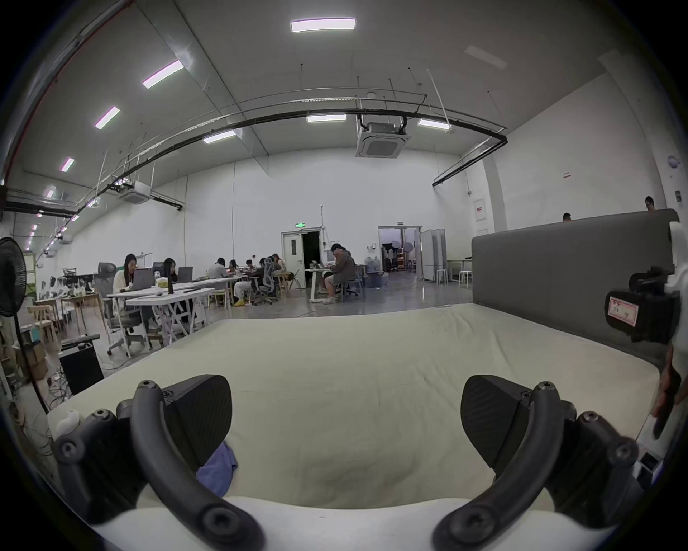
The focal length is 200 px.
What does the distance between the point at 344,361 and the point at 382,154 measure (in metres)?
4.663

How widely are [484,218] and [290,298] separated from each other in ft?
25.097

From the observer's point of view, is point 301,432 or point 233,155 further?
point 233,155

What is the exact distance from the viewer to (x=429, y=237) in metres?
6.576

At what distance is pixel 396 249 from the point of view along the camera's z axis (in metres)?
7.872

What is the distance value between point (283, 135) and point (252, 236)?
12.516ft

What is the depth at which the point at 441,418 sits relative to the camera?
0.365m

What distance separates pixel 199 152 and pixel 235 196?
230.5 cm

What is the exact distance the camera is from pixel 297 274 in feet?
23.673

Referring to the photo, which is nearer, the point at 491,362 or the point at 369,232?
the point at 491,362

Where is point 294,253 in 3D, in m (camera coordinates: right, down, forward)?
(-1.780, -0.827, 7.158)

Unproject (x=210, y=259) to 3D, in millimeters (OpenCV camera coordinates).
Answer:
(-5239, -636, 6889)

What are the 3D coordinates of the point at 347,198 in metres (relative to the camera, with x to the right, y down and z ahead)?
(0.125, -2.832, 7.116)

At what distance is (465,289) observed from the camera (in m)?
4.902

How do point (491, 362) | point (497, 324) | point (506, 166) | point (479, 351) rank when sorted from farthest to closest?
1. point (506, 166)
2. point (497, 324)
3. point (479, 351)
4. point (491, 362)

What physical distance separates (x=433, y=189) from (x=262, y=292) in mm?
7278

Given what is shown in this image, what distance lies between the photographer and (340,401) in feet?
1.597

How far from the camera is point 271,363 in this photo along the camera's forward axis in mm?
713

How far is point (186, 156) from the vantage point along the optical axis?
5.246 metres

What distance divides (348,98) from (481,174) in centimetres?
636.4

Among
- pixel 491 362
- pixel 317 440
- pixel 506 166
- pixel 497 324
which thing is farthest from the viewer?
pixel 506 166

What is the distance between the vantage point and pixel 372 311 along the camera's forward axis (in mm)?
3624
